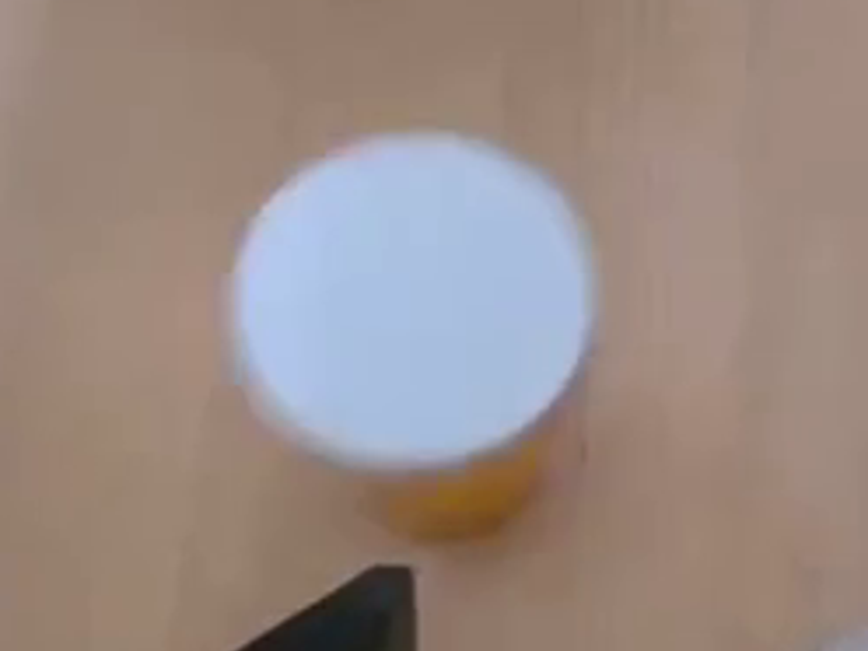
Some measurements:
The width across the white cap seen at 411,292 works out to 4.3 centimeters.
The photo places the white cap seen at 411,292 at a depth of 13.6 centimeters.
